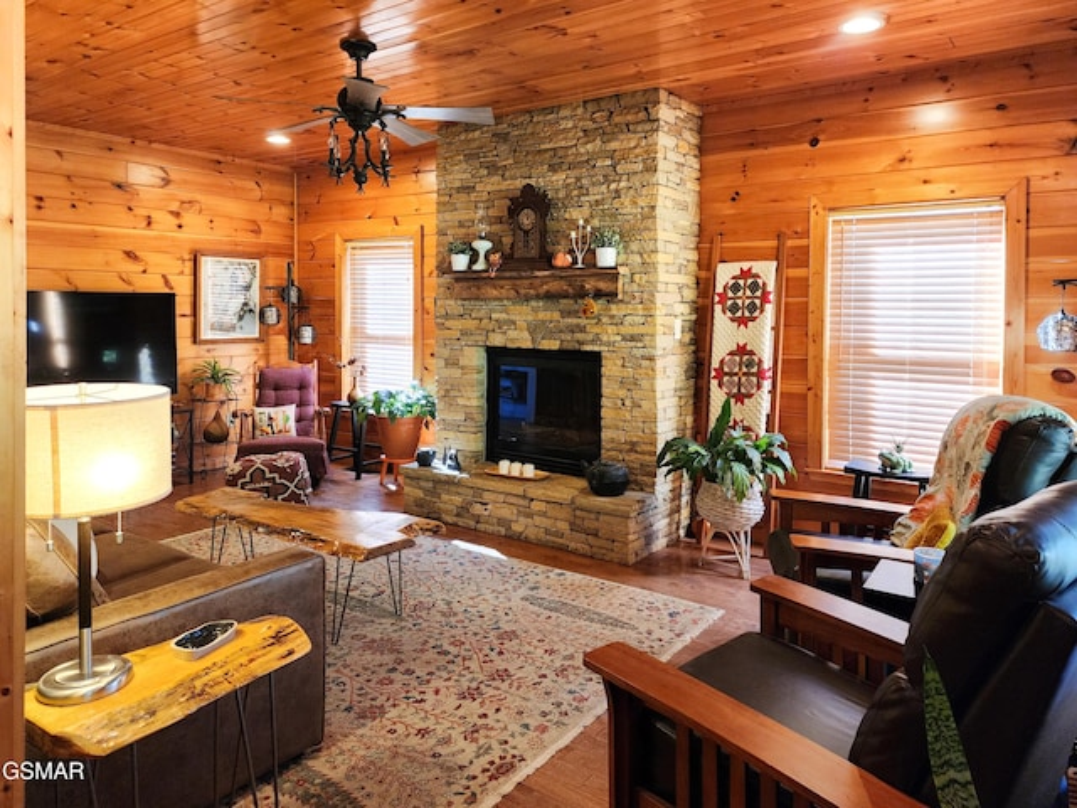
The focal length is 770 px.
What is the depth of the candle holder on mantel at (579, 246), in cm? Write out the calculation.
Edge pixels: (581, 218), (578, 268)
Actual size ≈ 32.3 cm
Size in the image = √((581 - 578)² + (268 - 218)²) = 50 px
Depth = focal length · actual size / size in the image = 770 · 32.3 / 50 = 497.4 cm
